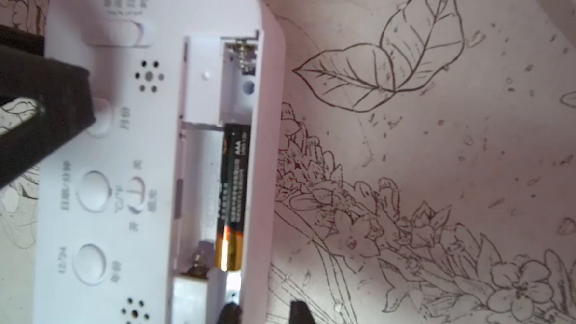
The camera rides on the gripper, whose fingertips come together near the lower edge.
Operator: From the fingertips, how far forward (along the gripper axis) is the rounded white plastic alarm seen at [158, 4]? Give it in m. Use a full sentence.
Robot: The axial distance from the jaws to the rounded white plastic alarm seen at [158, 4] is 0.043 m.
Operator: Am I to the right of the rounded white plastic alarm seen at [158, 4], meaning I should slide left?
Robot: yes
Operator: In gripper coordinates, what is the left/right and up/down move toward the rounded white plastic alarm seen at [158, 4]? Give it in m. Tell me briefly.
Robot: The gripper should go 0.033 m left and 0.077 m up.
